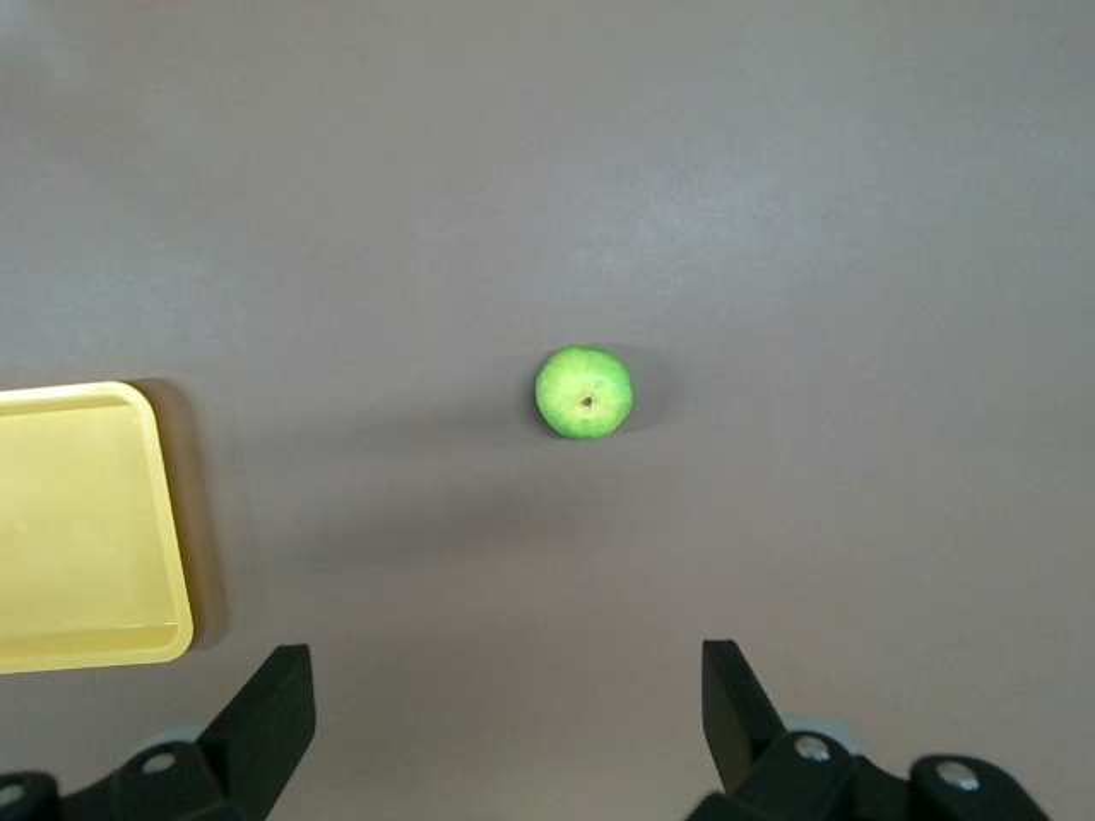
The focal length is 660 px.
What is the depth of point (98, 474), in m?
0.609
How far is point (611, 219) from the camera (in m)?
0.553
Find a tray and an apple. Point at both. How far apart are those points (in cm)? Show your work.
Tray: pixel (77, 520), depth ≈ 61.7 cm
Apple: pixel (584, 394), depth ≈ 50.8 cm
Difference in the image plane ≈ 48.5 cm
Depth difference = 61.7 - 50.8 = 10.9 cm
Distance = √(difference in the image plane² + depth difference²) = √(48.5² + 10.9²) = 49.7 cm
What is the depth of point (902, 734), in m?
0.613
